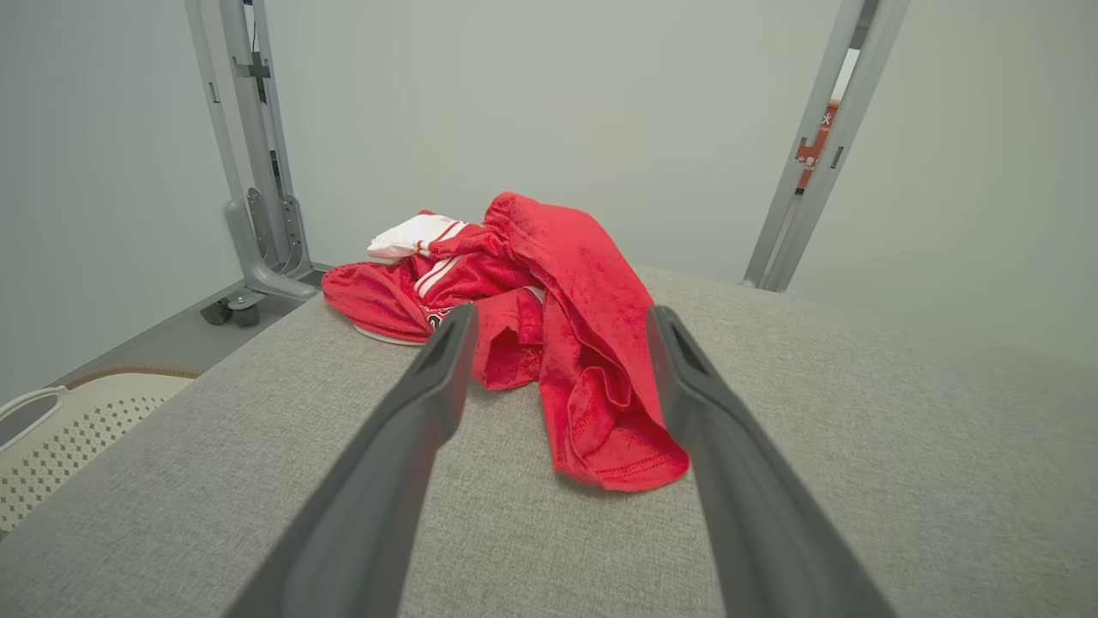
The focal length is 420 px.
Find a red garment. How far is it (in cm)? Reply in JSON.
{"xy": [566, 342], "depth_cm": 26.9}
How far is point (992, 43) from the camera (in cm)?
54.3
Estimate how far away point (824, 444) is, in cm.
26.8
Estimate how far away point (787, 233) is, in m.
0.74
